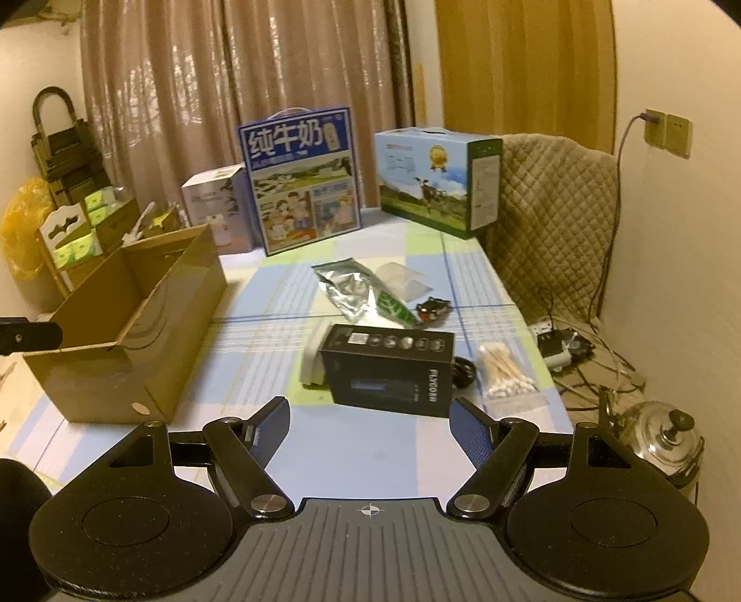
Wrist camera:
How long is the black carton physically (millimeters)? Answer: 127 millimeters.
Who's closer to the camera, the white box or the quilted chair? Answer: The white box.
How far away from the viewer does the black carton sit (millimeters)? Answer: 321 millimeters.
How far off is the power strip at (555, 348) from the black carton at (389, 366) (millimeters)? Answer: 605 millimeters.
